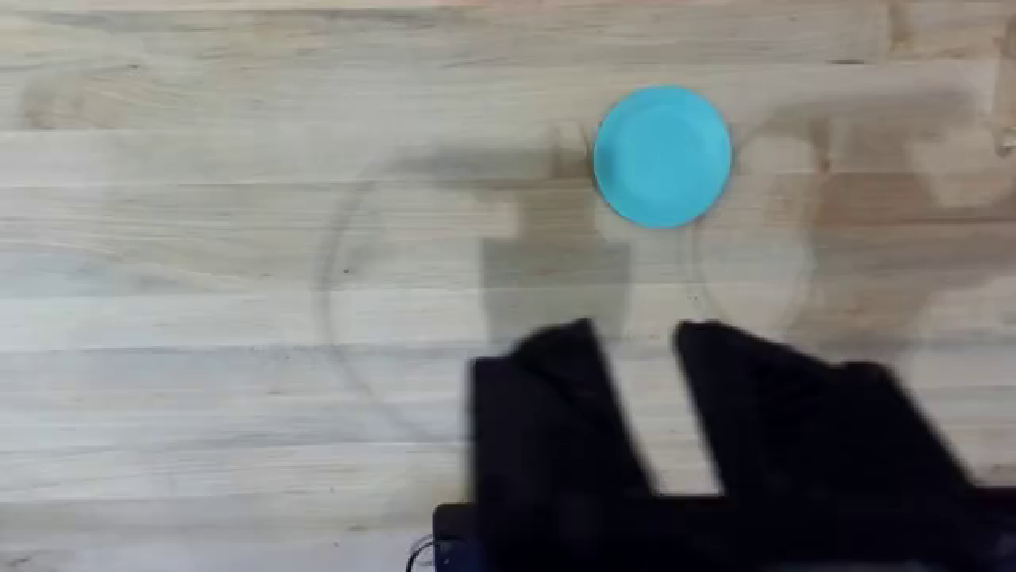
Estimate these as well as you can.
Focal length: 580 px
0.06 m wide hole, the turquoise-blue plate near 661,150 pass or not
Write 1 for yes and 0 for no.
0

